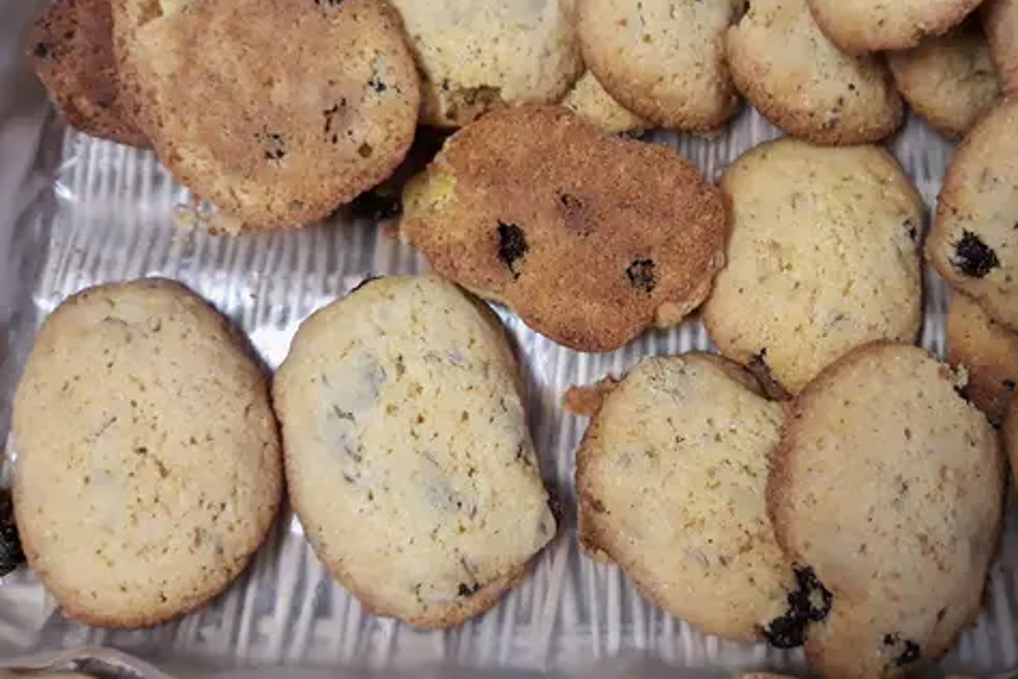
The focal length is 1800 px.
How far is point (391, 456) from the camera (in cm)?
35.6
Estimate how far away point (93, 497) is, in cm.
35.0
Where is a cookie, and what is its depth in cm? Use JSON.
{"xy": [142, 452], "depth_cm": 35.3}
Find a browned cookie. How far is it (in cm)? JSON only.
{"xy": [570, 226], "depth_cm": 37.6}
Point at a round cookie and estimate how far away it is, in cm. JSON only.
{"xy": [411, 452], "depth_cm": 35.7}
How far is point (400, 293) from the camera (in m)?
0.37
